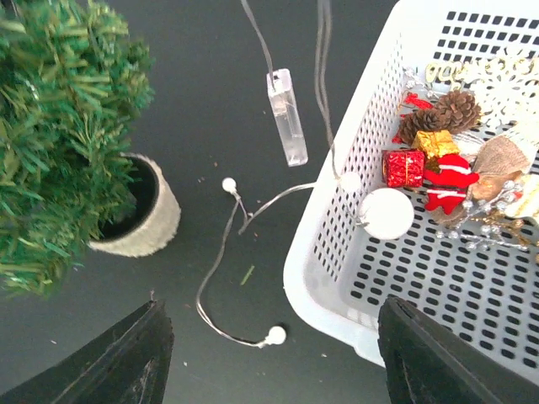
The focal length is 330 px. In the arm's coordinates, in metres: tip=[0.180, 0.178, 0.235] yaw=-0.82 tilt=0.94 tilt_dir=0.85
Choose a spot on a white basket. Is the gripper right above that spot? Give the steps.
White basket: at (341, 273)
Where the gripper would land: (311, 355)
Error right in the picture: about 0.032 m
Error up in the picture: about 0.070 m
Picture right, in the arm's axes = (cos(yaw), sin(yaw)) = (cos(-0.82), sin(-0.82)) = (0.682, -0.731)
Picture up, in the arm's axes = (-sin(yaw), cos(yaw)) = (0.731, 0.682)
Move = error right * picture right + error up * picture up = 0.032 * (0.682, -0.731) + 0.070 * (0.731, 0.682) = (0.073, 0.024) m
New position = tip + move = (0.180, 0.178) + (0.073, 0.024) = (0.253, 0.202) m
Length of the move = sqrt(0.073^2 + 0.024^2) = 0.077 m
Lined up (within 0.02 m)? 0.077 >= 0.02, so no
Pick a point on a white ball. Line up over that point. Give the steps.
White ball: at (386, 208)
Where the gripper would land: (311, 355)
Error right in the picture: about 0.075 m
Error up in the picture: about 0.116 m
Picture right, in the arm's axes = (cos(yaw), sin(yaw)) = (cos(-0.82), sin(-0.82)) = (0.682, -0.731)
Picture up, in the arm's axes = (-sin(yaw), cos(yaw)) = (0.731, 0.682)
Move = error right * picture right + error up * picture up = 0.075 * (0.682, -0.731) + 0.116 * (0.731, 0.682) = (0.136, 0.024) m
New position = tip + move = (0.180, 0.178) + (0.136, 0.024) = (0.316, 0.202) m
Length of the move = sqrt(0.136^2 + 0.024^2) = 0.138 m
Lined up before moving (within 0.02 m)? 0.138 >= 0.02, so no
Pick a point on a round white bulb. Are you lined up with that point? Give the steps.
Round white bulb: at (350, 180)
Where the gripper would land: (311, 355)
Error right in the picture: about 0.044 m
Error up in the picture: about 0.132 m
Picture right, in the arm's axes = (cos(yaw), sin(yaw)) = (cos(-0.82), sin(-0.82)) = (0.682, -0.731)
Picture up, in the arm's axes = (-sin(yaw), cos(yaw)) = (0.731, 0.682)
Move = error right * picture right + error up * picture up = 0.044 * (0.682, -0.731) + 0.132 * (0.731, 0.682) = (0.127, 0.058) m
New position = tip + move = (0.180, 0.178) + (0.127, 0.058) = (0.307, 0.236) m
Length of the move = sqrt(0.127^2 + 0.058^2) = 0.140 m
Lined up (within 0.02 m)? 0.140 >= 0.02, so no
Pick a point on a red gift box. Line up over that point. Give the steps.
Red gift box: at (402, 166)
Where the gripper would land: (311, 355)
Error right in the picture: about 0.099 m
Error up in the picture: about 0.162 m
Picture right, in the arm's axes = (cos(yaw), sin(yaw)) = (cos(-0.82), sin(-0.82)) = (0.682, -0.731)
Picture up, in the arm's axes = (-sin(yaw), cos(yaw)) = (0.731, 0.682)
Move = error right * picture right + error up * picture up = 0.099 * (0.682, -0.731) + 0.162 * (0.731, 0.682) = (0.186, 0.038) m
New position = tip + move = (0.180, 0.178) + (0.186, 0.038) = (0.366, 0.216) m
Length of the move = sqrt(0.186^2 + 0.038^2) = 0.190 m
Lined up before moving (within 0.02 m)? 0.190 >= 0.02, so no
